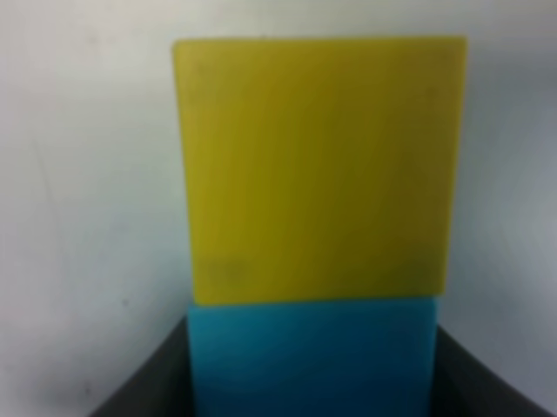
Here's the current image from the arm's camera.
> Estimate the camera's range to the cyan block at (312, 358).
10 centimeters
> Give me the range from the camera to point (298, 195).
9 centimeters
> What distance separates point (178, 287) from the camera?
12 centimeters
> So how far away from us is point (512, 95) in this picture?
12 centimeters
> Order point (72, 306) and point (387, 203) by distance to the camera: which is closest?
Point (387, 203)
